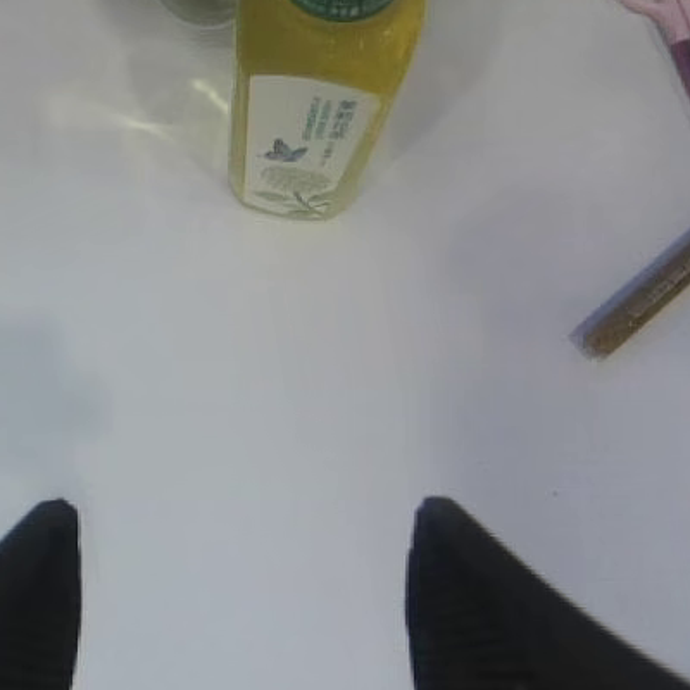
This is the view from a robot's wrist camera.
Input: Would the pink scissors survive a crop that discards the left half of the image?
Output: Yes
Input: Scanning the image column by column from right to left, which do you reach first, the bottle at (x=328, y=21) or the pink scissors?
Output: The pink scissors
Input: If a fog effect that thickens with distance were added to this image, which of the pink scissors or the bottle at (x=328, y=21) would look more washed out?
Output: The pink scissors
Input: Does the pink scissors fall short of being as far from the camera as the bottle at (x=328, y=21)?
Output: No
